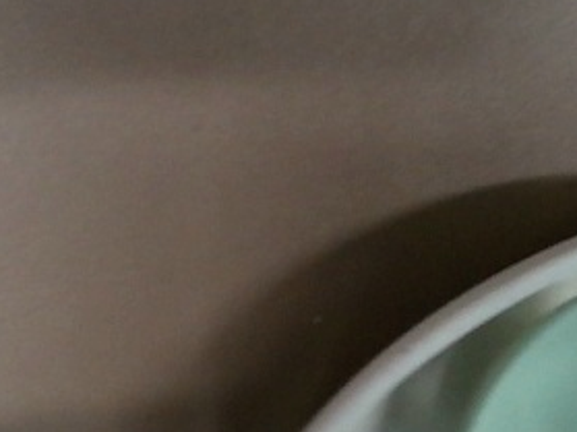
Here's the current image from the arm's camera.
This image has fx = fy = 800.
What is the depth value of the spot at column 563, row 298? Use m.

0.134 m

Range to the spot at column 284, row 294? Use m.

0.139 m

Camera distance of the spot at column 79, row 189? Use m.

0.125 m

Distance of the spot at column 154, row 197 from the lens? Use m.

0.128 m

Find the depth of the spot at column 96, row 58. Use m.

0.120 m

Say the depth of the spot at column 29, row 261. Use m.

0.128 m

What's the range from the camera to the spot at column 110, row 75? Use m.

0.121 m

